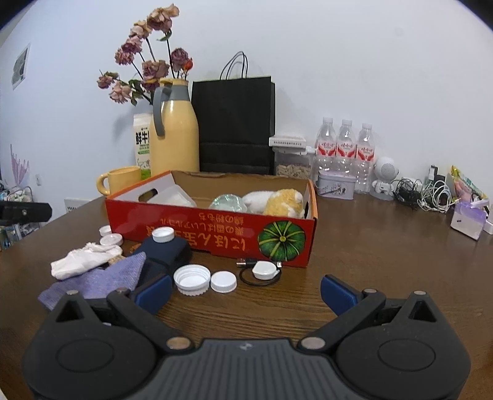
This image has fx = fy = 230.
Between the white cap at (x=223, y=281) and the plush toy at (x=286, y=202), the one that comes first in depth is the white cap.
From the viewpoint of this photo, the yellow jug is 51.7 centimetres away.
The width across the white cap at (x=223, y=281) works out to 2.9 centimetres.
